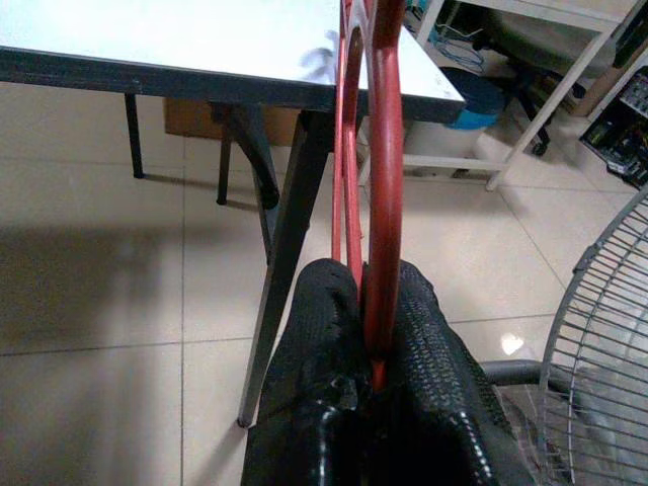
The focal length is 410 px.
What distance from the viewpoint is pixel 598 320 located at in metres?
0.318

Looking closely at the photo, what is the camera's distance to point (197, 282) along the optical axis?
37.78 inches

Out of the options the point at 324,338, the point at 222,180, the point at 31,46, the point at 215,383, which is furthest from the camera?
the point at 222,180

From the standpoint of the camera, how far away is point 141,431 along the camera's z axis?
0.750 metres

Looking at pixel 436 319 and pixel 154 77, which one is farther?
pixel 154 77

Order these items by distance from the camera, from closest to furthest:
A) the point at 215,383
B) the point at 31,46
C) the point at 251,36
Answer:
the point at 31,46 → the point at 251,36 → the point at 215,383

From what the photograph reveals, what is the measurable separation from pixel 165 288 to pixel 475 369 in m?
0.955

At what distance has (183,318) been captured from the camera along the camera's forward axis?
899 millimetres

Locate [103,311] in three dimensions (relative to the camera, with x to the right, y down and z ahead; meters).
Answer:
(-0.465, 0.151, 0.872)

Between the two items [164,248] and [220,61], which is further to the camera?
[164,248]

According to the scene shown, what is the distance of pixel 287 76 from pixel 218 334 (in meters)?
0.763

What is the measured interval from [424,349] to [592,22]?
1325mm

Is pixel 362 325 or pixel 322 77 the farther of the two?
pixel 322 77

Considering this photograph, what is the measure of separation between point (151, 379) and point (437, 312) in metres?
0.863

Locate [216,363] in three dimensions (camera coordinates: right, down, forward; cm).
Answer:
(-22.0, 25.8, 85.3)

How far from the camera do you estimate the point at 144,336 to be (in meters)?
0.858

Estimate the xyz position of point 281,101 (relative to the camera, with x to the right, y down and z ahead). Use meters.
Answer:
(-0.022, -0.078, 0.229)

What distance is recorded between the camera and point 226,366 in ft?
2.808

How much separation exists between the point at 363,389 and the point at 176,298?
93.4 cm

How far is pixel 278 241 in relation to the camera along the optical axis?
1.329 ft

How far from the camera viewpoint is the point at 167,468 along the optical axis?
0.722 m

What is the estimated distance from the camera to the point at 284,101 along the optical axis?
0.229m

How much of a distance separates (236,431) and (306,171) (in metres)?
0.632
